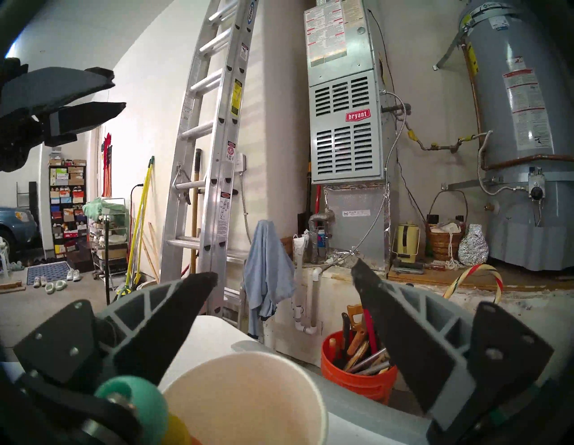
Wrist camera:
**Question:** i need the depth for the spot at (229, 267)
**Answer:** 1.38 m

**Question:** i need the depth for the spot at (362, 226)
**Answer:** 1.17 m

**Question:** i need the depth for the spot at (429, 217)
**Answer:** 1.23 m

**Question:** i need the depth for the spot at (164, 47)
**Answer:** 1.84 m

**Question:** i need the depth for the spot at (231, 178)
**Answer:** 1.06 m

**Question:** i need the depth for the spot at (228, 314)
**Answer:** 1.26 m

